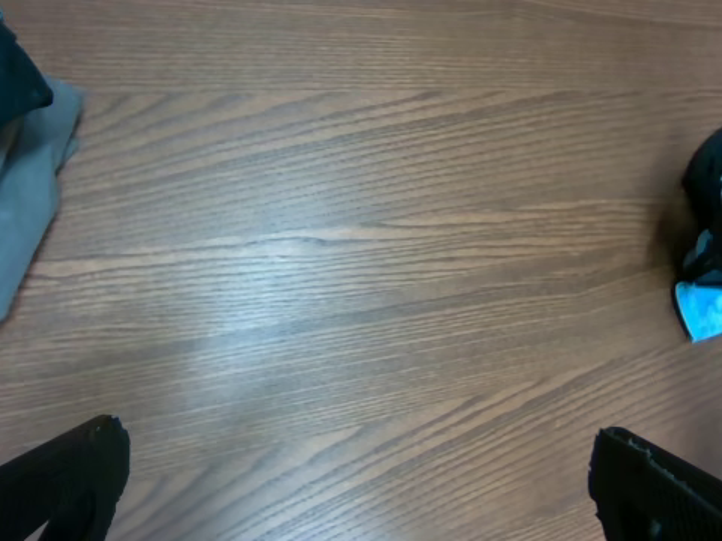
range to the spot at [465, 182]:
45.7 centimeters
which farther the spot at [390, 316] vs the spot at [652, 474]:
the spot at [390, 316]
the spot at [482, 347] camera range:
43.8 centimeters
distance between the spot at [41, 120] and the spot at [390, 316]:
28.5 centimeters
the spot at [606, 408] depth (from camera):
47.3 centimeters
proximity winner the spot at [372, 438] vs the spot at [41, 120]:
the spot at [41, 120]
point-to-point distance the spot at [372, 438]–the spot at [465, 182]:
24.3 centimeters
